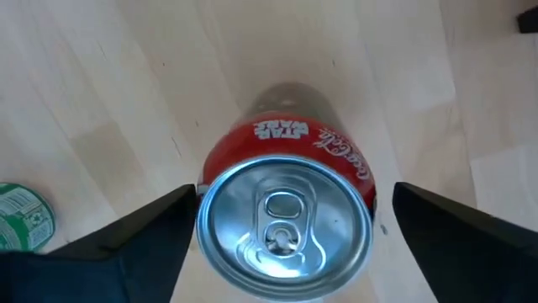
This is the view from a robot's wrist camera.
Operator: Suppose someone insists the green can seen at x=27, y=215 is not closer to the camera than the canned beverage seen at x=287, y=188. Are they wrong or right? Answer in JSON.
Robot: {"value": "right"}
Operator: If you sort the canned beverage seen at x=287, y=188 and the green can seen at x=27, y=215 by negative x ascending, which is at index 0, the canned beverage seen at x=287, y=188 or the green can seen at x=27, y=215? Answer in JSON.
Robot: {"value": "the canned beverage"}
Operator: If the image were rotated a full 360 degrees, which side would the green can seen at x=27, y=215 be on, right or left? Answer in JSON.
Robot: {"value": "left"}
